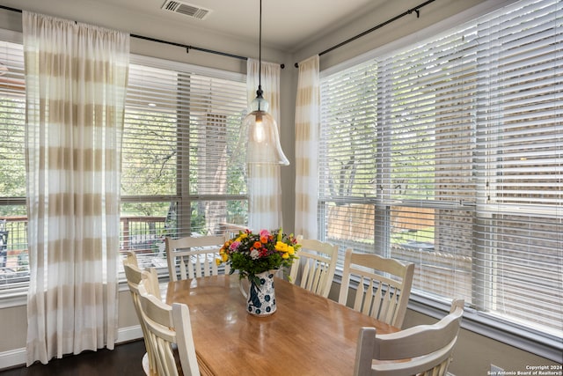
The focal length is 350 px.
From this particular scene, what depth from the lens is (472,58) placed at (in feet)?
7.25

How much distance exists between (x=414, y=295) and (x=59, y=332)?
2640mm

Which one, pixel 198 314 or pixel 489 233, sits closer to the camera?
pixel 198 314

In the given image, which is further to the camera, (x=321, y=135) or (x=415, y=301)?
(x=321, y=135)

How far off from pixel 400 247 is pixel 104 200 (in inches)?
94.3

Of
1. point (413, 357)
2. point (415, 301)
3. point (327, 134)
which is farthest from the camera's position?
point (327, 134)

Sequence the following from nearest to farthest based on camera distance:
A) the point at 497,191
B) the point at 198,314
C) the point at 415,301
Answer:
the point at 198,314, the point at 497,191, the point at 415,301

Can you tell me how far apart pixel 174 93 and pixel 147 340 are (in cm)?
249

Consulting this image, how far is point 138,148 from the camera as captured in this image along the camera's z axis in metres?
3.07

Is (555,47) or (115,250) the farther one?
(115,250)

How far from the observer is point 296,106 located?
3.56 metres

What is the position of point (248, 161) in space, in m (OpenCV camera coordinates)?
(-0.18, -0.15, 1.92)

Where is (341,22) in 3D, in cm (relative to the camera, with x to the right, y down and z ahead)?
(55, -150, 315)

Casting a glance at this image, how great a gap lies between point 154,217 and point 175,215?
0.19m

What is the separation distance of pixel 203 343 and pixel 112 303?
177 centimetres

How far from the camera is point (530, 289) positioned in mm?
1948

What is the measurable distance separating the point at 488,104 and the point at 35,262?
3.27 metres

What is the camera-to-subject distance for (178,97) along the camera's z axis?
3.28 meters

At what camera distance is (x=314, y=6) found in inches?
113

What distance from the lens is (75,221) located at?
106 inches

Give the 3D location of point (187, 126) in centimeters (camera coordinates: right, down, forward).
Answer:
(-89, -59, 331)

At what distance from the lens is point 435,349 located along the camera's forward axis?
0.94 meters

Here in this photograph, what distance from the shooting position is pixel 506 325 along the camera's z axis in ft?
6.57
